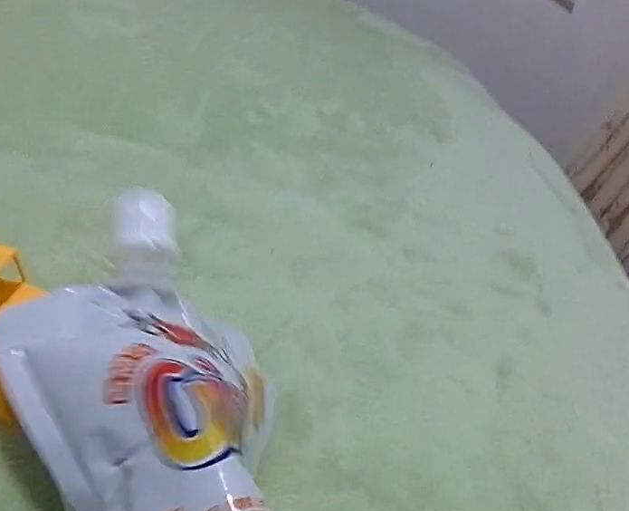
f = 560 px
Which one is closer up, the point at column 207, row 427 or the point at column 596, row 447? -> point at column 207, row 427
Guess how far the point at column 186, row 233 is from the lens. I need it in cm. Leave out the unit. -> 24
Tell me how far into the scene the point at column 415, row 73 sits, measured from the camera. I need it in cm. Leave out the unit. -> 81
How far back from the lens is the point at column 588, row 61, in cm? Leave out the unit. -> 183
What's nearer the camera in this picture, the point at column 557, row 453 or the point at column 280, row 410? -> point at column 280, row 410
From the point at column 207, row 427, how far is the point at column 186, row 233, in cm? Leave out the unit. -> 15
